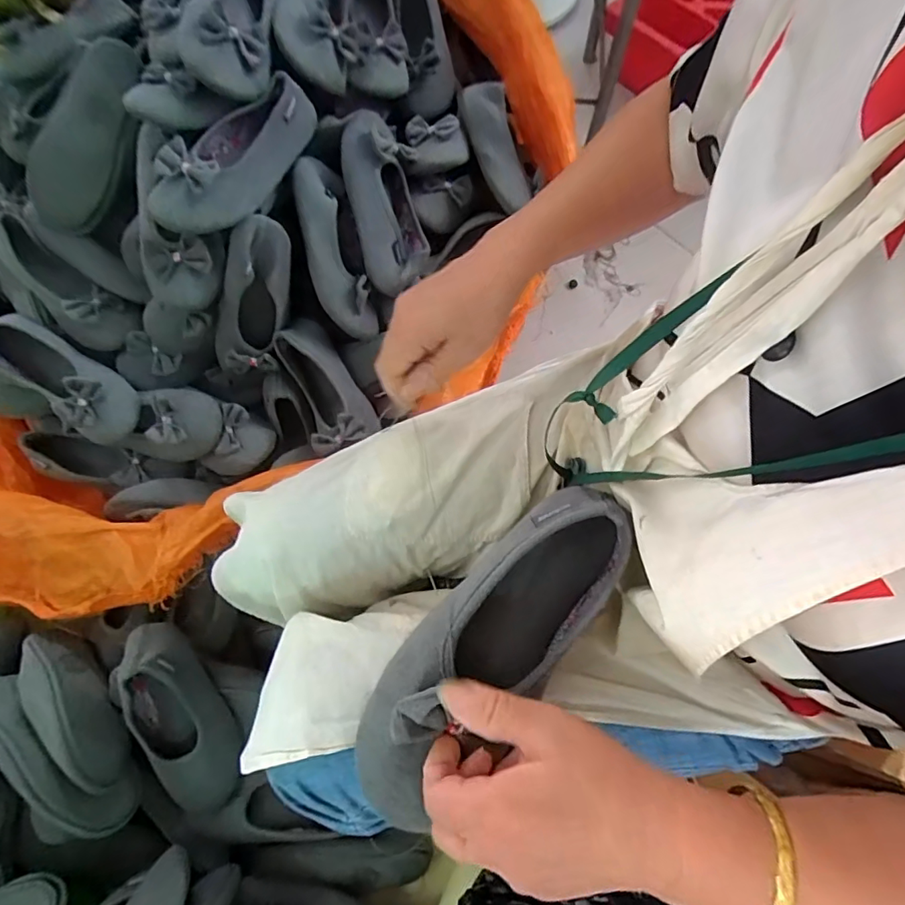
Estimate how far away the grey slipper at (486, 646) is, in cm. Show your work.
Opposite edges: (610, 496), (367, 798)
True size parallel to the image plane ≈ 24.8 cm
Size in the image = sqrt((610 - 367)^2 + (798 - 496)^2) = 388 px
Focal length ≈ 510 px
Depth = focal length * true size / size in the image = 510 * 24.8 / 388 = 32.6 cm
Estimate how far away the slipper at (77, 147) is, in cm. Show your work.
Opposite edges: (137, 55), (44, 225)
True size parallel to the image plane ≈ 27.1 cm
Size in the image = sqrt((137 - 44)^2 + (225 - 55)^2) = 194 px
Depth = focal length * true size / size in the image = 510 * 27.1 / 194 = 71.2 cm
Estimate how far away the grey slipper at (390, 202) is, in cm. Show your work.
Opposite edges: (361, 109), (404, 290)
True size parallel to the image plane ≈ 25.3 cm
Size in the image = sqrt((404 - 361)^2 + (290 - 109)^2) = 186 px
Depth = focal length * true size / size in the image = 510 * 25.3 / 186 = 69.4 cm
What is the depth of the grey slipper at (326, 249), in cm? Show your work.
Opposite edges: (307, 156), (355, 339)
True size parallel to the image plane ≈ 25.7 cm
Size in the image = sqrt((355 - 307)^2 + (339 - 156)^2) = 189 px
Depth = focal length * true size / size in the image = 510 * 25.7 / 189 = 69.3 cm
